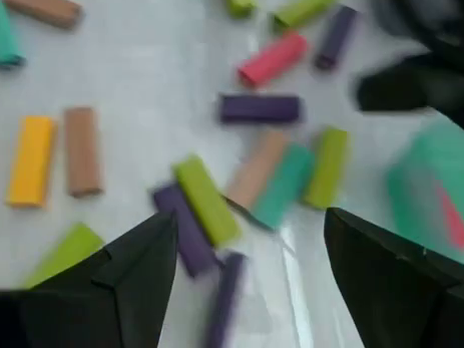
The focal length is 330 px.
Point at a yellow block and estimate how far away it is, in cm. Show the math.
Position in the image: (30, 172)
Edge pixels: (24, 206), (39, 116)
Size in pixels = √((39 - 24)² + (206 - 116)²) = 91 px
Real size ≈ 7.6 cm
Depth = focal length · real size / size in pixels = 330 · 7.6 / 91 = 27.6 cm
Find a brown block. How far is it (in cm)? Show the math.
Position in the image: (81, 133)
Edge pixels: (67, 153), (97, 150)
Size in pixels = √((97 - 67)² + (153 - 150)²) = 30 px
Real size ≈ 2.4 cm
Depth = focal length · real size / size in pixels = 330 · 2.4 / 30 = 26.4 cm
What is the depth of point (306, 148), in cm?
29.7
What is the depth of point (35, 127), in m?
0.269
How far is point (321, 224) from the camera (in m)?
0.274
